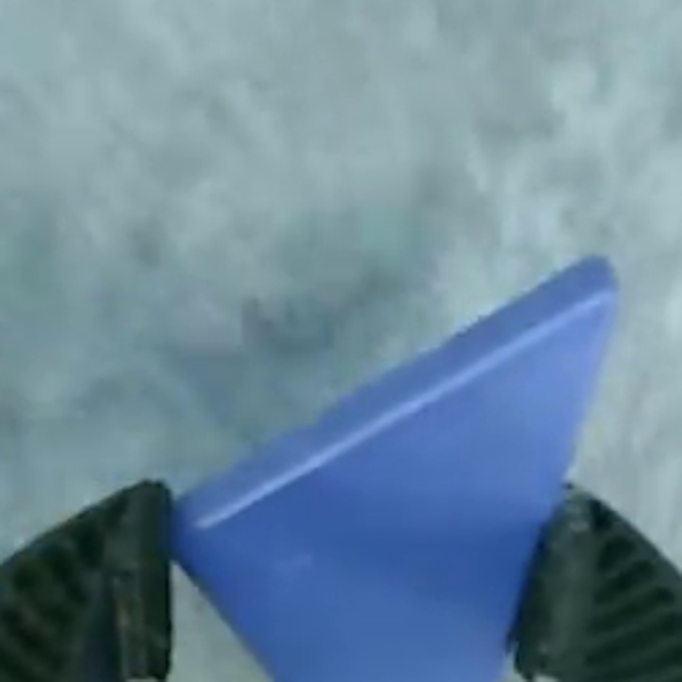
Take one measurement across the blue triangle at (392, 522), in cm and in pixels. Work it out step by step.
Physical span: about 3.1 cm
Endpoints: (233, 470), (527, 567)
Span in the image = sqrt((527 - 233)^2 + (567 - 470)^2) = 310 px
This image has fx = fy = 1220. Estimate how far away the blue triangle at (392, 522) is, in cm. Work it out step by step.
Depth = focal length * physical span / span in the image = 1220 * 3.1 / 310 = 12.2 cm
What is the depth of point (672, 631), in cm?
10.3
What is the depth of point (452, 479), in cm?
11.6
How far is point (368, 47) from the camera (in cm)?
12.5
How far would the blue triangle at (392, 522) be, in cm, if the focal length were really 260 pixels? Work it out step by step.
Depth = focal length * physical span / span in the image = 260 * 3.1 / 310 = 2.6 cm
